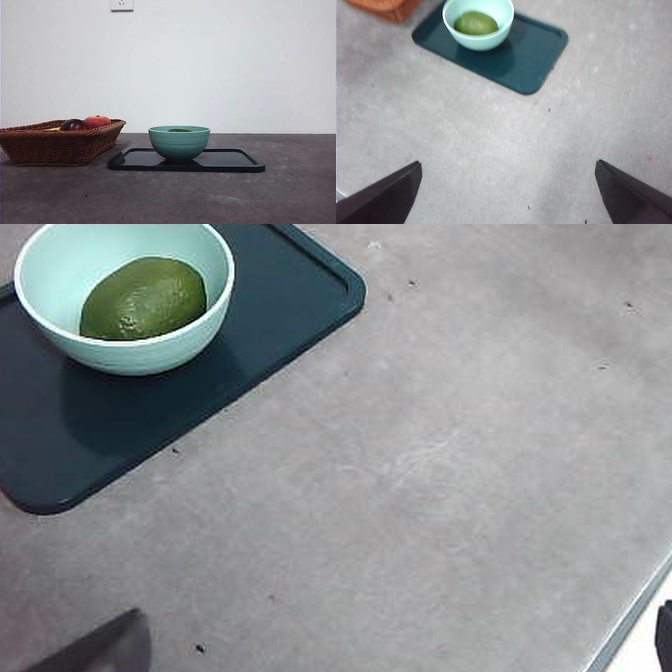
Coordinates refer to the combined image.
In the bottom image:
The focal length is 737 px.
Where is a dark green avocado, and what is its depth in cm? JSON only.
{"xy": [145, 297], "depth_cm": 43.2}
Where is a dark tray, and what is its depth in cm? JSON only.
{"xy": [46, 424], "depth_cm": 43.3}
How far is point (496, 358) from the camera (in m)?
0.515
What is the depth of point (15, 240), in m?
0.519
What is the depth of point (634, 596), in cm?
42.2
